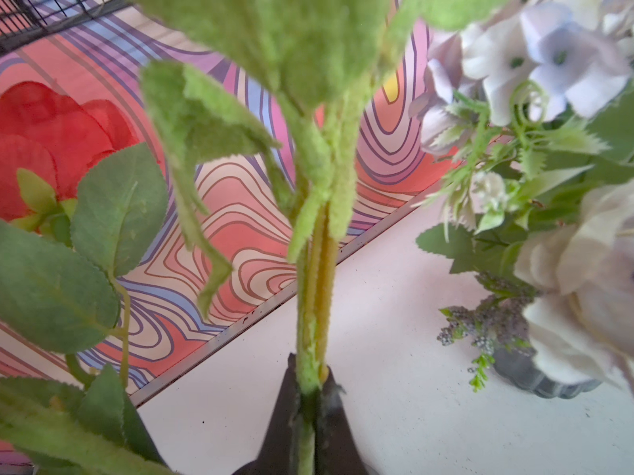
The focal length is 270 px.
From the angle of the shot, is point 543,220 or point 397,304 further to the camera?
point 397,304

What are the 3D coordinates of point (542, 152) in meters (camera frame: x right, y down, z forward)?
(0.076, -0.027, 0.093)

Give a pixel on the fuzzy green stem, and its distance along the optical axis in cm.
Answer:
[309, 320], 7.7 cm

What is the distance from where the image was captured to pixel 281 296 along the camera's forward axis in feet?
1.503

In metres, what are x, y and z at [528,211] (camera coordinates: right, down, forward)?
(0.072, -0.008, 0.094)

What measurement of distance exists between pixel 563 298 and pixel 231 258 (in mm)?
363

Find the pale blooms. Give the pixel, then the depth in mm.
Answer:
(597,279), 74 mm

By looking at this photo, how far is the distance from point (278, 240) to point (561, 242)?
1.168ft

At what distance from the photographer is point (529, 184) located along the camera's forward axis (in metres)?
0.091

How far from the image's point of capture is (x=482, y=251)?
128 millimetres

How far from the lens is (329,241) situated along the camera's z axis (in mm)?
72

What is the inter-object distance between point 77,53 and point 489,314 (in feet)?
1.094

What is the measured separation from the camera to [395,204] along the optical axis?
1.667 ft

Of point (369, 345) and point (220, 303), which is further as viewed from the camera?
point (220, 303)

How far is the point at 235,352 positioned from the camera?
403 mm

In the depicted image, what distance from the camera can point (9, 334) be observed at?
0.282 m

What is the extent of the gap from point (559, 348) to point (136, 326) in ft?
1.433

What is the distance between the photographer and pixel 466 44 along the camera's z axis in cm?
10.5
